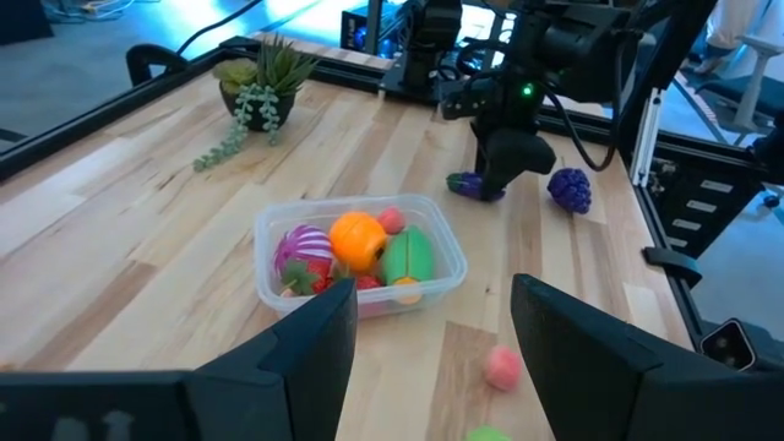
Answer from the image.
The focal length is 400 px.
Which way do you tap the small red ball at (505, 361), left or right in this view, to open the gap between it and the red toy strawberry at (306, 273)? right
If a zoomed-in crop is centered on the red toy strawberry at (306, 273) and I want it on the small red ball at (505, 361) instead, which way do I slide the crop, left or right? right
